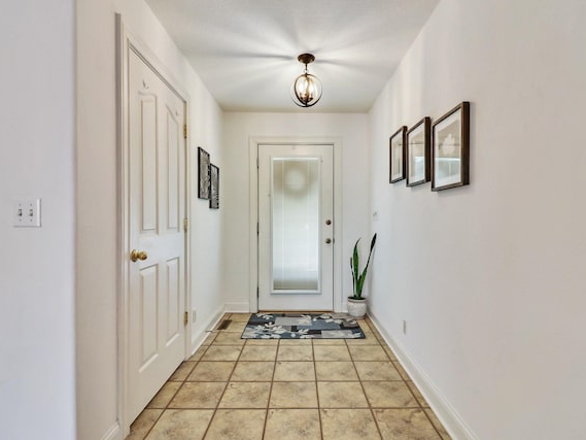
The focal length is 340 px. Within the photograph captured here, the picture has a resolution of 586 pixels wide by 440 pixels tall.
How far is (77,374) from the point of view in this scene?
1347 mm

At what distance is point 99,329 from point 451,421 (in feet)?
5.76

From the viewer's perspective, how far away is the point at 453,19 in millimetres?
1744

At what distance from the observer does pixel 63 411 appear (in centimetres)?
133

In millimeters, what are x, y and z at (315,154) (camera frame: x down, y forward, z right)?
(-772, 3967, 267)

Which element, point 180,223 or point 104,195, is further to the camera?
point 180,223

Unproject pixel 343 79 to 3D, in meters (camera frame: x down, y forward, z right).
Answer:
(-1.26, 3.03, 0.45)

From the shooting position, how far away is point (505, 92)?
1290 millimetres

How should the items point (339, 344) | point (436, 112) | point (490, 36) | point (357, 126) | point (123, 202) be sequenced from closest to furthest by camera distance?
1. point (490, 36)
2. point (123, 202)
3. point (436, 112)
4. point (339, 344)
5. point (357, 126)

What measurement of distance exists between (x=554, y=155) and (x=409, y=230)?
148 centimetres

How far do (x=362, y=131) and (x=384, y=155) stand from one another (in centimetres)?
82

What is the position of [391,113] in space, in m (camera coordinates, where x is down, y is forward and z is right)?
(-0.93, 2.97, 0.87)

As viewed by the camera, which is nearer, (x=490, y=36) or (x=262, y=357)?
(x=490, y=36)

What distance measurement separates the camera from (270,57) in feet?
8.57

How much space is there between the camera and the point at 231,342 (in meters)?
3.01

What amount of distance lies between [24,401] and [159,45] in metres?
1.99

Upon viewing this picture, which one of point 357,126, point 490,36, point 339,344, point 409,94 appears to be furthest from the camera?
point 357,126

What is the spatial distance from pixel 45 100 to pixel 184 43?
4.49 feet

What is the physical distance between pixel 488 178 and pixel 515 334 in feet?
2.02

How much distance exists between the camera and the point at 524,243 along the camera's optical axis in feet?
3.82

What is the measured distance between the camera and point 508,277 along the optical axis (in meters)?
1.27

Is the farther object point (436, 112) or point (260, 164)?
point (260, 164)

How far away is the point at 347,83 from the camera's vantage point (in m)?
3.12
